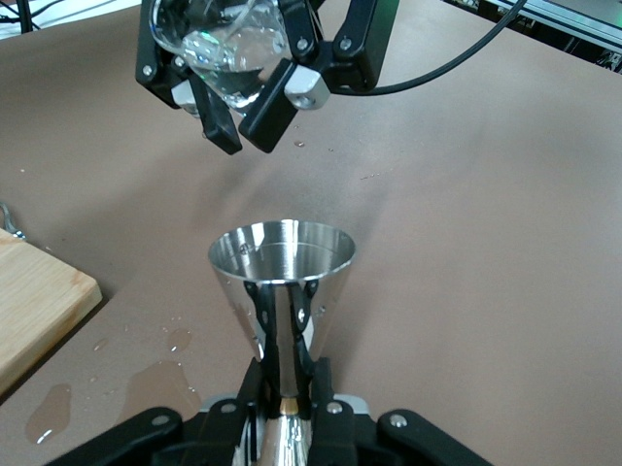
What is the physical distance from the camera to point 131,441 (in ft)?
0.327

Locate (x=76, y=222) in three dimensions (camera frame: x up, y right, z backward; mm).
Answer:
(10, -166, -260)

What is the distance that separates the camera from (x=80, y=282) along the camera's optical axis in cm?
21.3

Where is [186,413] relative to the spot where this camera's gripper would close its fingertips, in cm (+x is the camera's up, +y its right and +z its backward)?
(-3.2, -5.8, -3.5)

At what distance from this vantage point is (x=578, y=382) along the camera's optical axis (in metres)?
0.271

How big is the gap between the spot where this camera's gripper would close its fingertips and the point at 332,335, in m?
0.089

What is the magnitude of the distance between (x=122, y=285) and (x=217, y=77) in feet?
0.468

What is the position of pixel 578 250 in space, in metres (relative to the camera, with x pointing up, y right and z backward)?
(-0.014, 0.266, -0.376)

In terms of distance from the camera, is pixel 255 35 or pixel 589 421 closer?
pixel 255 35

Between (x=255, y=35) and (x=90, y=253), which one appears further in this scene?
(x=90, y=253)

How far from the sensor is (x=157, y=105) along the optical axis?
373 mm

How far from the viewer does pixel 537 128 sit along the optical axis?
1.809ft

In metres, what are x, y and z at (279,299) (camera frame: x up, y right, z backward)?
(-0.017, -0.009, -0.101)

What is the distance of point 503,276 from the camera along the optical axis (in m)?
0.327

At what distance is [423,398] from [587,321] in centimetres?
18.1

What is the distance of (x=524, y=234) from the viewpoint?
373 millimetres

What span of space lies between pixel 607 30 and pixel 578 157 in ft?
3.816

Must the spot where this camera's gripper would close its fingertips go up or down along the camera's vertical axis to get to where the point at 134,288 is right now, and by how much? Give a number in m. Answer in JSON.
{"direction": "up", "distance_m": 0.029}

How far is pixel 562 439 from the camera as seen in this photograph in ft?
0.785

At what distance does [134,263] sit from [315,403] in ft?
0.586

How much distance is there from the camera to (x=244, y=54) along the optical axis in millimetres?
180

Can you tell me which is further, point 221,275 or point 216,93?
point 216,93

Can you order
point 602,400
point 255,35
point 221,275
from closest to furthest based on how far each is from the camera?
1. point 221,275
2. point 255,35
3. point 602,400

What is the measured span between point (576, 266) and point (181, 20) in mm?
387

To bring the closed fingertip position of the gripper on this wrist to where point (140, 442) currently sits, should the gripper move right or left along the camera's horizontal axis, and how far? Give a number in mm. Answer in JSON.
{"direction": "left", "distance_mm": 36}

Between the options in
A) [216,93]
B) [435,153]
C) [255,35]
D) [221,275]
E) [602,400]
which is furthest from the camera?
[435,153]

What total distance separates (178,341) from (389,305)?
0.482 feet
